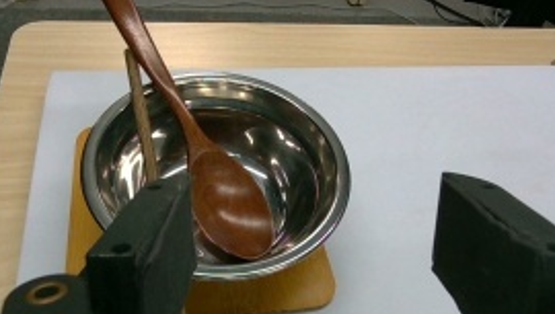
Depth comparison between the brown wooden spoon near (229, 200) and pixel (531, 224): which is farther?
brown wooden spoon near (229, 200)

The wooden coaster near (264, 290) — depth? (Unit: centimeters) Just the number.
23.4

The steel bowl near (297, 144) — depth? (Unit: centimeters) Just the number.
26.8

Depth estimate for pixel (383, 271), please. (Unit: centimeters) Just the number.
25.7

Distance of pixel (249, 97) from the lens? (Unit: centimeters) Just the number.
27.4

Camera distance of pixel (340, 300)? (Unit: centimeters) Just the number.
24.1

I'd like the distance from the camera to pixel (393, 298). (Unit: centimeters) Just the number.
24.7

